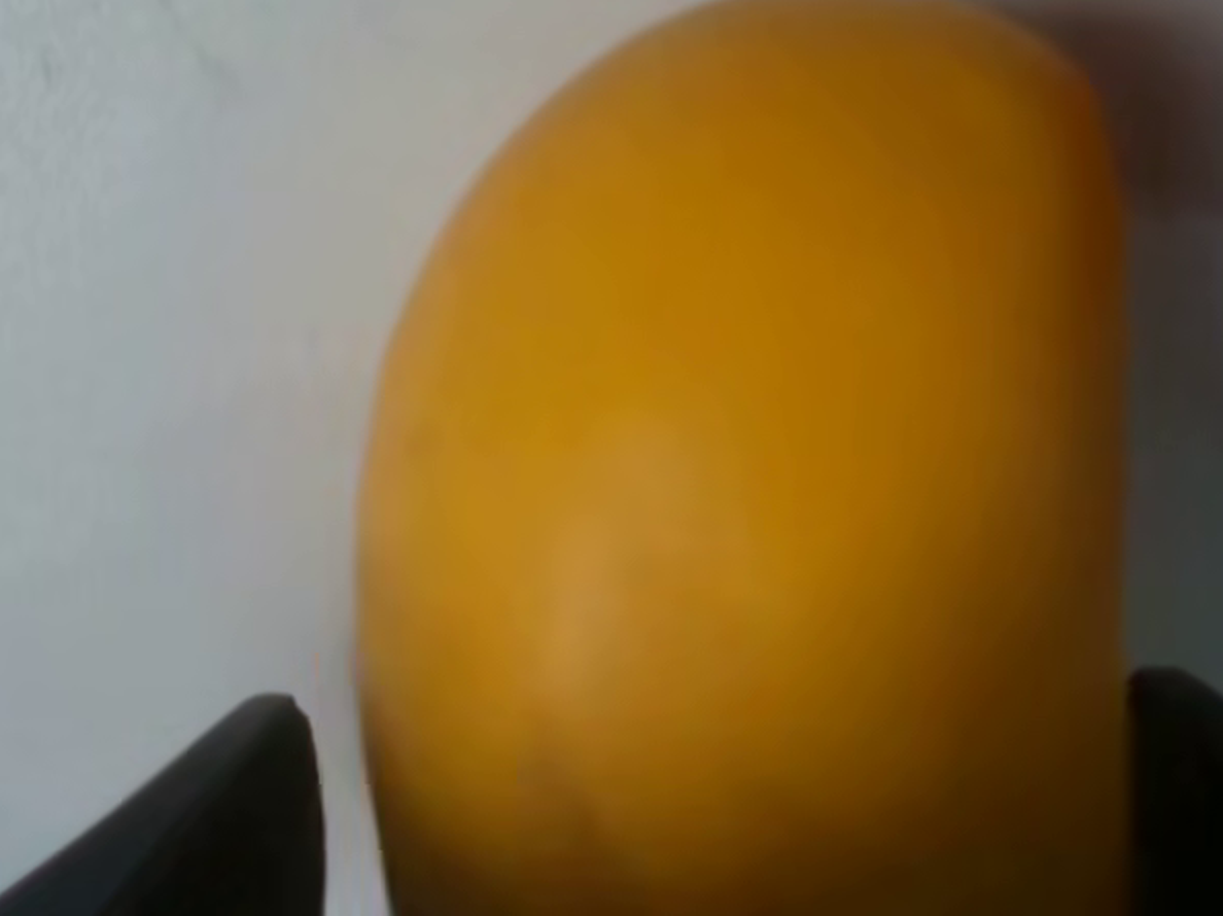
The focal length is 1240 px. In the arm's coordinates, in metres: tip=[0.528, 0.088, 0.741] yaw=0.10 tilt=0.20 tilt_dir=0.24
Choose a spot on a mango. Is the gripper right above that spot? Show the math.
Mango: at (752, 486)
Going straight down, the gripper lands at: (653, 628)
Error right in the image ≈ -0.003 m
Error up in the image ≈ 0.040 m
Image right, in the arm's axes = (cos(yaw), sin(yaw)) = (cos(0.10), sin(0.10)) = (0.995, 0.100)
Image up, in the arm's axes = (-sin(yaw), cos(yaw)) = (-0.100, 0.995)
Move = error right × image right + error up × image up = -0.003 × (0.995, 0.100) + 0.040 × (-0.100, 0.995) = (-0.007, 0.040) m
Target = tip + move = (0.528, 0.088) + (-0.007, 0.040) = (0.521, 0.128) m
Distance to move = √((-0.007)² + 0.040²) = 0.041 m
Lined up (within 0.02 m)? 0.041 ≥ 0.02, so no
